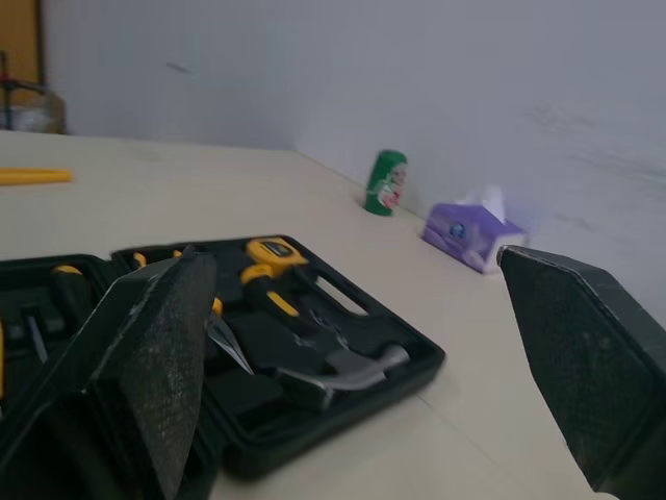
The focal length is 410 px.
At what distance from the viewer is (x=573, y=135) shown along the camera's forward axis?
1.883 ft

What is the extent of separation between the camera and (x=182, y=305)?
75 millimetres

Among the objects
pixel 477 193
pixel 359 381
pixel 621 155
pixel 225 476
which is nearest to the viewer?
pixel 225 476

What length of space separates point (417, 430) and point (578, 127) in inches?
19.72

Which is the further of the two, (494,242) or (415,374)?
(494,242)

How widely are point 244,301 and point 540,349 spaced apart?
0.282 metres

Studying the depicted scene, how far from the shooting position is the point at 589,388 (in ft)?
0.220

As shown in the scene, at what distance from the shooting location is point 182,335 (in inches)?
2.95

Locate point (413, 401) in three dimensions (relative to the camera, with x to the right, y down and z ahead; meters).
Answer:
(0.058, 0.114, 0.306)

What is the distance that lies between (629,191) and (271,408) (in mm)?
538

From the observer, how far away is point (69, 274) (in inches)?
11.75

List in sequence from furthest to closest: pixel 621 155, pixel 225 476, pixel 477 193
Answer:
pixel 477 193, pixel 621 155, pixel 225 476

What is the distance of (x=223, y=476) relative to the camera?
0.215 meters

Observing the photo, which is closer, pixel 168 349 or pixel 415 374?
pixel 168 349

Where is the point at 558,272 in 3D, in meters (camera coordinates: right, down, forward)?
(0.041, 0.004, 0.075)

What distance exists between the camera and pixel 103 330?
6.0 centimetres

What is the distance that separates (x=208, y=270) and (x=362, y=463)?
201mm

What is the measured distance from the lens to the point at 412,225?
70.1 centimetres

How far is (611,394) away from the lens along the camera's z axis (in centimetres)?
6.2

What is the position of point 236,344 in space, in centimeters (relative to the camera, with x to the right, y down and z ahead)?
(-6.8, 6.5, 28.1)

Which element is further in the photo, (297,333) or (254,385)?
(297,333)

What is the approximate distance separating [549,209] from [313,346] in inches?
18.36

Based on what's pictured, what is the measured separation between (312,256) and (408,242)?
0.244m
